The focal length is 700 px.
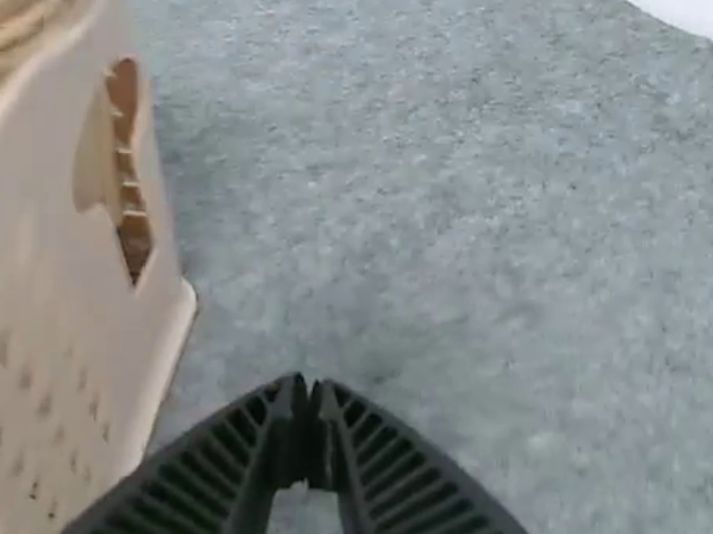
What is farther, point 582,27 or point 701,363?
point 582,27

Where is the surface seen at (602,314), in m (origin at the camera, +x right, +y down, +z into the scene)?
(0.106, 0.020, 0.302)

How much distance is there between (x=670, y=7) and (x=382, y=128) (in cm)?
21.2

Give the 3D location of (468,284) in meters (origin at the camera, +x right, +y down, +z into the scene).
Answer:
(0.049, 0.008, 0.309)

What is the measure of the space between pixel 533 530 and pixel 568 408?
0.169 ft

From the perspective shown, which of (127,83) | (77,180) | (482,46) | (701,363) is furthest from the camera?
(482,46)

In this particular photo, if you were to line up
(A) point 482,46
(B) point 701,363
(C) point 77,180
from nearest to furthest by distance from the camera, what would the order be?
(C) point 77,180
(B) point 701,363
(A) point 482,46

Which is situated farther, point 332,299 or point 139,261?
point 332,299

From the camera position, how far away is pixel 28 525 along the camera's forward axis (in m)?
0.184

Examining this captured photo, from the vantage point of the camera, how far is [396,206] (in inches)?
13.19

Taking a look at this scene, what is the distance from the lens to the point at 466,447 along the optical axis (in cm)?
26.2

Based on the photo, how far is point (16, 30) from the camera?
0.144 m

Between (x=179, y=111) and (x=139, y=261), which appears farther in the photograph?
(x=179, y=111)

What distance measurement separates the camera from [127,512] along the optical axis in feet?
0.294

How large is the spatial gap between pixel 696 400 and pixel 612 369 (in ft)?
0.109

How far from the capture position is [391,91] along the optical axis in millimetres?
388

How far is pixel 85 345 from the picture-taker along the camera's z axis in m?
0.198

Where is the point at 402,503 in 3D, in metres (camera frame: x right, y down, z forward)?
(0.006, 0.032, 0.096)

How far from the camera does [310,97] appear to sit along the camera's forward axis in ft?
1.254

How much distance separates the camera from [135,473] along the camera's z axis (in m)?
0.098

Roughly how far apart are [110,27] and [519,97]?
10.37 inches

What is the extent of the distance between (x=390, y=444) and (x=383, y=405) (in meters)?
0.166

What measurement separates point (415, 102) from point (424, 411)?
0.184 m
